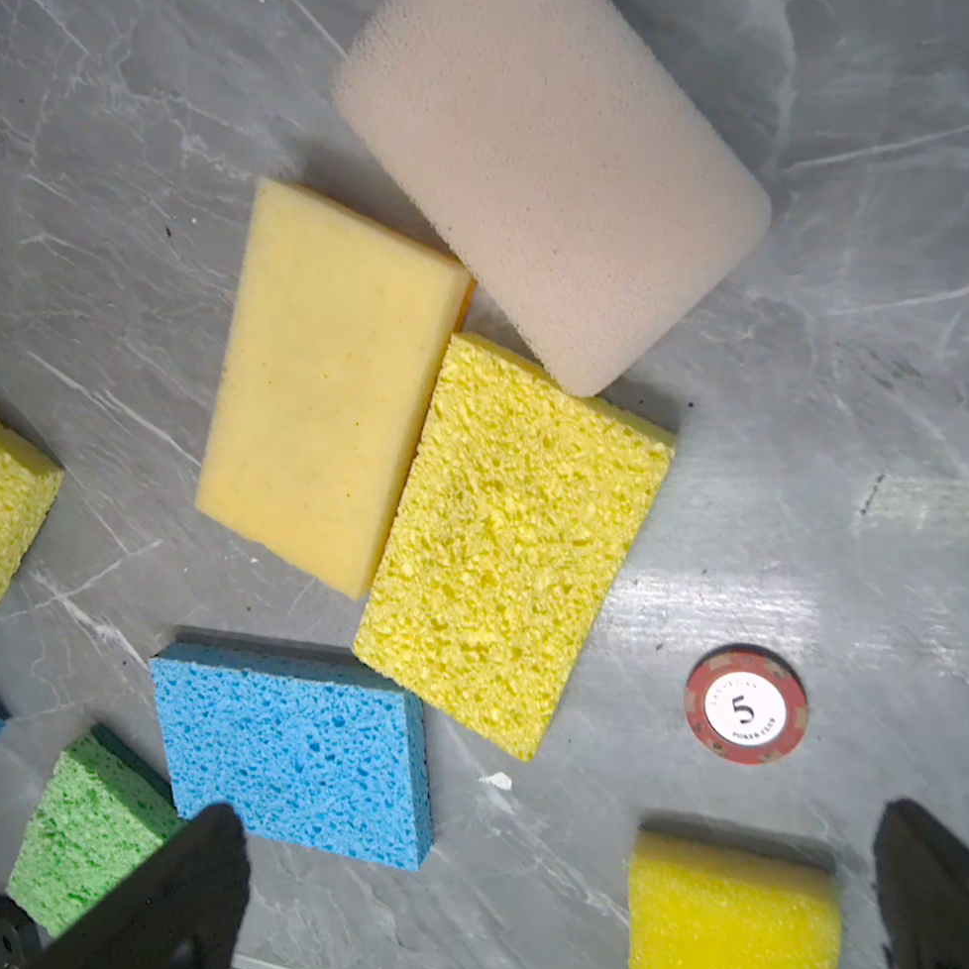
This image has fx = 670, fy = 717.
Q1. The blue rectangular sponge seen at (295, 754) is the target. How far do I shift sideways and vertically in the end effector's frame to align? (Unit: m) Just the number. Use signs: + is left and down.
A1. 0.104, 0.134

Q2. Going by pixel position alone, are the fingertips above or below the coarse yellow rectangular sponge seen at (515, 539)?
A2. Below.

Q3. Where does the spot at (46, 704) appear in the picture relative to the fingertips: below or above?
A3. Above.

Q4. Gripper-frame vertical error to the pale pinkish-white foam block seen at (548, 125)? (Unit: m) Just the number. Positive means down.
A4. -0.081

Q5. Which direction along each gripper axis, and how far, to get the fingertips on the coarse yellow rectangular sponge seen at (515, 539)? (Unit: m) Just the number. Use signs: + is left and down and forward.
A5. 0.012, 0.033, 0.121

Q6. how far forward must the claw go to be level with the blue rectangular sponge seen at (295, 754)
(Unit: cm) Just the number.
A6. 12.9

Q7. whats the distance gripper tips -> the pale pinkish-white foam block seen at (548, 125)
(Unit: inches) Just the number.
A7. 6.1

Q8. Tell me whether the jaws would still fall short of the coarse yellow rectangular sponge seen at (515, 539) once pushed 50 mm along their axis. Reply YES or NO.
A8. YES.

